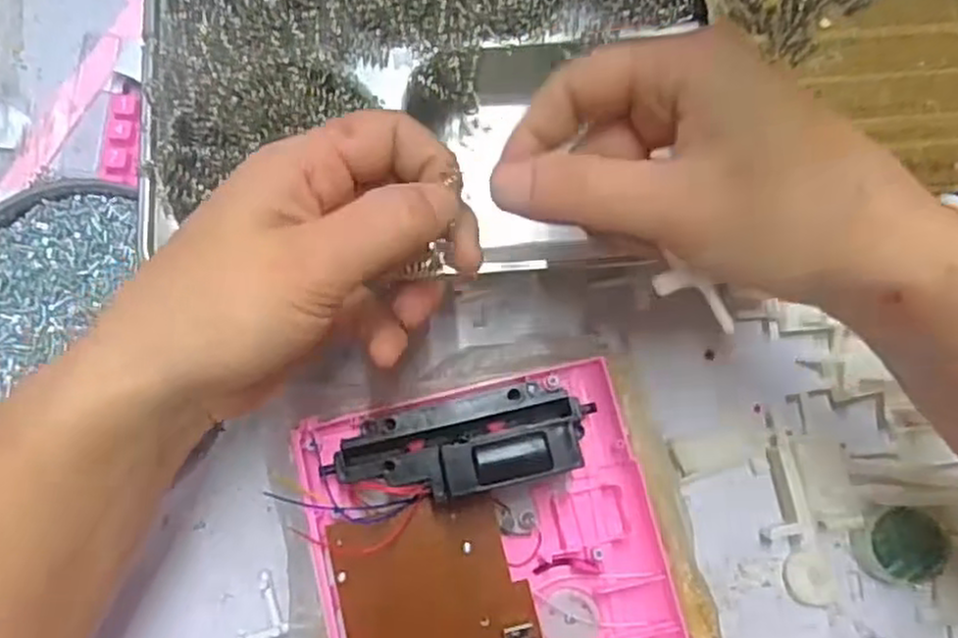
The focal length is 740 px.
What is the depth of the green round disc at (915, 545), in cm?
31.5
